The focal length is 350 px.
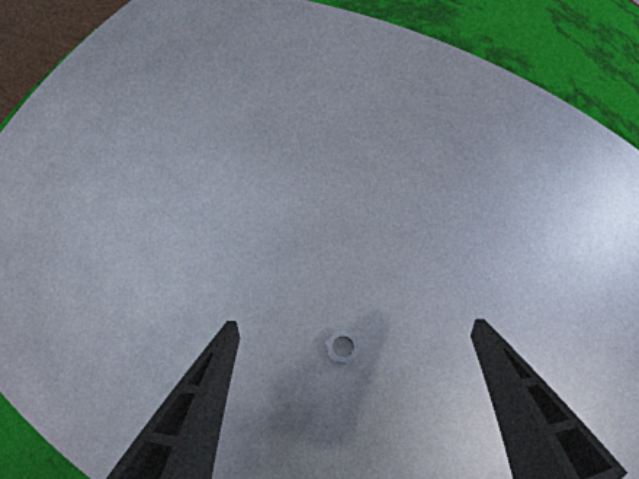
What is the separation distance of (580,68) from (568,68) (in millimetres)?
24

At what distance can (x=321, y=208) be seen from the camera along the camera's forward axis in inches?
8.35

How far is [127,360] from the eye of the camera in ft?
0.571

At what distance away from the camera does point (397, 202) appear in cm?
21.5

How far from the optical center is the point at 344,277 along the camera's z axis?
7.71 inches

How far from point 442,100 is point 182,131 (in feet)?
0.648

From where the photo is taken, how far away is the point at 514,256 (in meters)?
0.203

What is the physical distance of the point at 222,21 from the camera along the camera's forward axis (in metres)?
0.289

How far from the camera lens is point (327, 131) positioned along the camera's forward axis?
0.235 m

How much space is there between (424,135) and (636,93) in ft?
1.138

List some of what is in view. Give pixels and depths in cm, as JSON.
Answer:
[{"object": "nut", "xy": [350, 338], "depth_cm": 17.5}]

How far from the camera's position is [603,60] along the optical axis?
0.309 metres

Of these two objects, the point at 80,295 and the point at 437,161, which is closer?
the point at 80,295

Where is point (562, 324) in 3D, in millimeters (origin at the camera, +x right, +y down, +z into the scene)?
(156, 54, 185)

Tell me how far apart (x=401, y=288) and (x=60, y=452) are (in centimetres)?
23.5

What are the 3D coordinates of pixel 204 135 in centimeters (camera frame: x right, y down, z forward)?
(-8.1, -7.3, 23.2)
